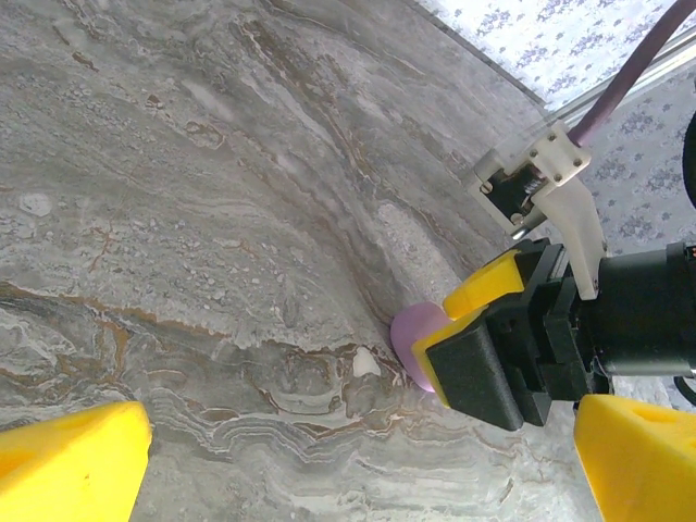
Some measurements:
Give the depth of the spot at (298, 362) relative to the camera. 0.225 m
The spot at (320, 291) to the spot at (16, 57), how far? 0.180 m
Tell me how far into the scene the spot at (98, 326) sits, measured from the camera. 0.169 m
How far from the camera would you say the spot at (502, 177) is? 0.188 m
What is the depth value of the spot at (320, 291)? 0.252 m
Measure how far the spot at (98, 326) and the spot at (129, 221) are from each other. 0.050 m
